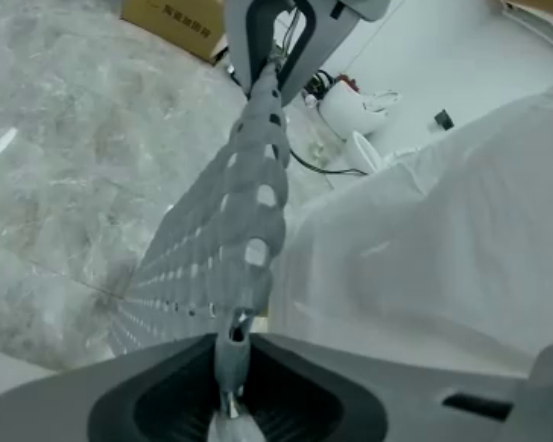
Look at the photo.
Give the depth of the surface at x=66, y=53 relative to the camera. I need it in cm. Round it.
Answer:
74 cm
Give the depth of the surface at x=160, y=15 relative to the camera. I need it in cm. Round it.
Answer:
113 cm
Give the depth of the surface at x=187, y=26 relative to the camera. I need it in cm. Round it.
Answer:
123 cm
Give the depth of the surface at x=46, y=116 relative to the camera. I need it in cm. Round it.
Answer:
62 cm
